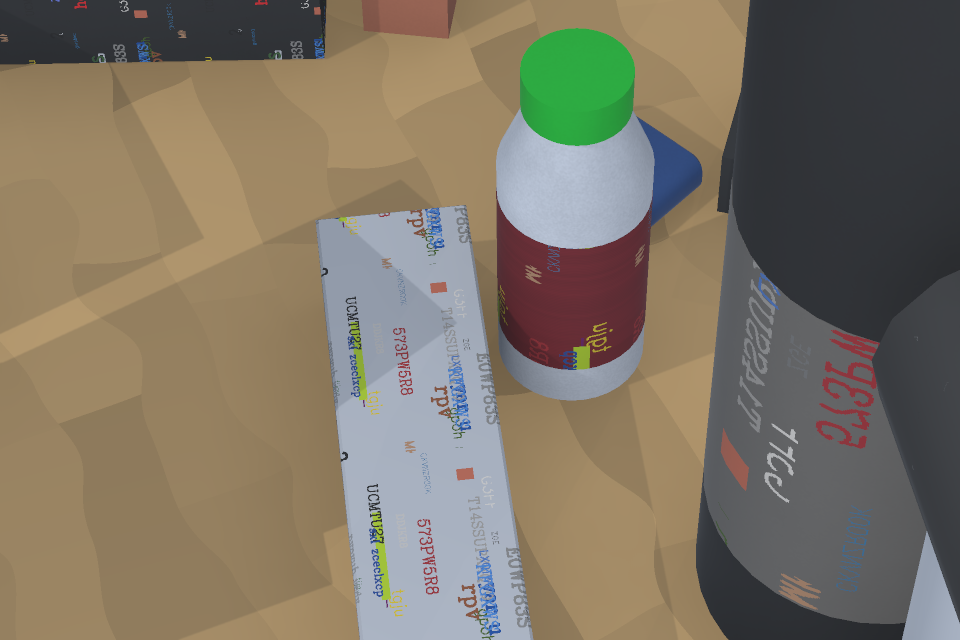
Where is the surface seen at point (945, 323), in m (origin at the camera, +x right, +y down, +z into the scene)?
(0.093, 0.001, 0.510)

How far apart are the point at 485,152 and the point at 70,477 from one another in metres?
0.17

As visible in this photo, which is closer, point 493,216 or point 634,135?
point 634,135

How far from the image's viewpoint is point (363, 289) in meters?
0.72

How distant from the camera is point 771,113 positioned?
53.4cm

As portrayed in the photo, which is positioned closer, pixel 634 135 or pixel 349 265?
pixel 634 135

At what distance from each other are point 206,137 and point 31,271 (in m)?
0.07

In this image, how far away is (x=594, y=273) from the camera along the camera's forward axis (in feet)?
2.28

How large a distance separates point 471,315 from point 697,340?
79 millimetres

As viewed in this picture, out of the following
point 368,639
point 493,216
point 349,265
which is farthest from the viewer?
point 493,216

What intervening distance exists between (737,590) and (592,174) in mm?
116

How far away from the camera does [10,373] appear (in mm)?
750

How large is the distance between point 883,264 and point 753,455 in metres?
0.10

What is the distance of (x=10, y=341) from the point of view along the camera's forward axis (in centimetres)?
75.7

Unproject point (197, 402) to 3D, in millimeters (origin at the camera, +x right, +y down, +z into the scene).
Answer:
(-83, 24, 743)

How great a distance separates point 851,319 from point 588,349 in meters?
0.17

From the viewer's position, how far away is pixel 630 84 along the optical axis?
659 mm

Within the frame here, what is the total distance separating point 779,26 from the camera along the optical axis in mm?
515

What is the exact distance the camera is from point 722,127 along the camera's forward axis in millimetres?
806

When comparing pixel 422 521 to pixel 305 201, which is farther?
pixel 305 201

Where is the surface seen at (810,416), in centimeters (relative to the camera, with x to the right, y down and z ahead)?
(7.7, 2.2, 59.0)

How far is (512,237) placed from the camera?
69.6cm

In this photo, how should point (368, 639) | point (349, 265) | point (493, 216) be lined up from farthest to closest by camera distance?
point (493, 216)
point (349, 265)
point (368, 639)
